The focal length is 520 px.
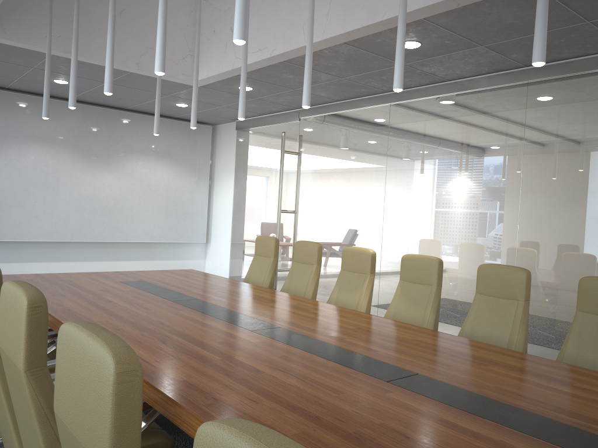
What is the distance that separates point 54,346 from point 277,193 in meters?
5.88

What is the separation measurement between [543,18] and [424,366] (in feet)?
6.71

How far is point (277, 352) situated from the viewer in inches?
120

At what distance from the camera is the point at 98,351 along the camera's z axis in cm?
119

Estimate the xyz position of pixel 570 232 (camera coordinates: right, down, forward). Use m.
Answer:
(2.84, 0.09, 5.42)

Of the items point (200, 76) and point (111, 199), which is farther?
point (111, 199)

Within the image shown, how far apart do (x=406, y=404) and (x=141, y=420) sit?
1.48 meters

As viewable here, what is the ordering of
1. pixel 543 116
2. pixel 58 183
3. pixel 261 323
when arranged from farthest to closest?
pixel 58 183 → pixel 543 116 → pixel 261 323

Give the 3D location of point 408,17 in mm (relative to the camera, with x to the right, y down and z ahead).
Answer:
(957, -1810, 4528)

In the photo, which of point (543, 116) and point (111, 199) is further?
point (111, 199)

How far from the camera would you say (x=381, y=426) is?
2071 millimetres

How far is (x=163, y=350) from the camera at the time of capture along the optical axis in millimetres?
2960

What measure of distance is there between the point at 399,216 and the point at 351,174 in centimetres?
115

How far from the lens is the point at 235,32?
2.78 metres

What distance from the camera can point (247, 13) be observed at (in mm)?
5151

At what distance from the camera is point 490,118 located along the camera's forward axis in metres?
6.16

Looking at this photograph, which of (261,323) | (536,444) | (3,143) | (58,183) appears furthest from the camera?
(58,183)

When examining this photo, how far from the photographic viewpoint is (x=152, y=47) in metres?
6.95

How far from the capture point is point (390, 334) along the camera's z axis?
3.70 m

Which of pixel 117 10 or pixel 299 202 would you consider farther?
pixel 299 202

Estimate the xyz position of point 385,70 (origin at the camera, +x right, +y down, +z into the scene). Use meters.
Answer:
(1.05, -1.85, 6.24)

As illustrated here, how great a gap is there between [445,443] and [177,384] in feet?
3.99

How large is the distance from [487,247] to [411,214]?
1.20m
